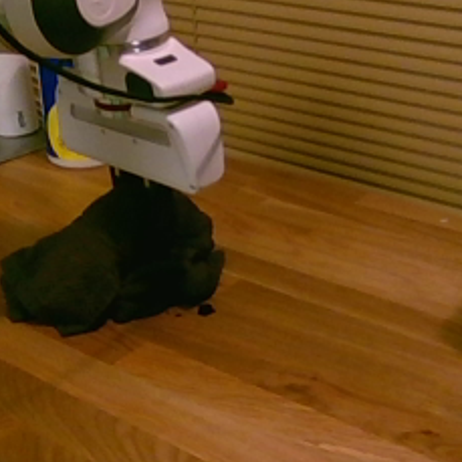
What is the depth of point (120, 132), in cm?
73.2
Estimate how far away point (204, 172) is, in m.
0.689
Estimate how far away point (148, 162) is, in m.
0.722
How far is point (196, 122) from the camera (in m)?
0.671
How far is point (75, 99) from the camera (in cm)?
75.9
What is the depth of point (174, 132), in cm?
66.7
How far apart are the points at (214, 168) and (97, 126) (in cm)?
13.4
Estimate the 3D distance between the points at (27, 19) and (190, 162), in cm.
17.4
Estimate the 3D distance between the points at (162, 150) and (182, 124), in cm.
4.5
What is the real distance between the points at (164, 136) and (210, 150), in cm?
4.3
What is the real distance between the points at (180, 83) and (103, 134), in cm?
12.5
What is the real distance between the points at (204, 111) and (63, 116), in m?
0.181
